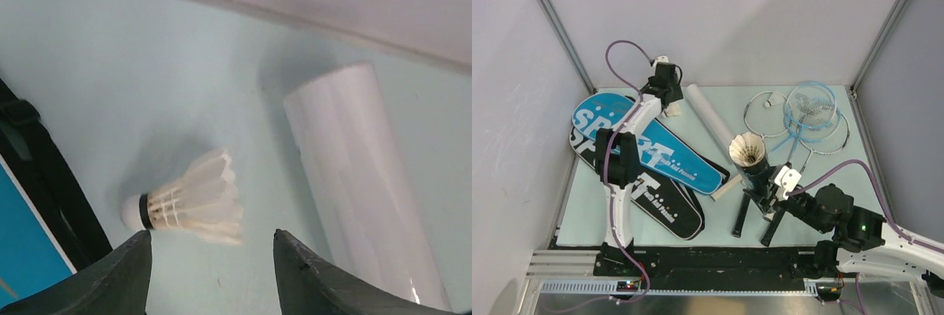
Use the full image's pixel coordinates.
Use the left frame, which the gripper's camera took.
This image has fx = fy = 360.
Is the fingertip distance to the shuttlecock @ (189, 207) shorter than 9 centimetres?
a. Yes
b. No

b

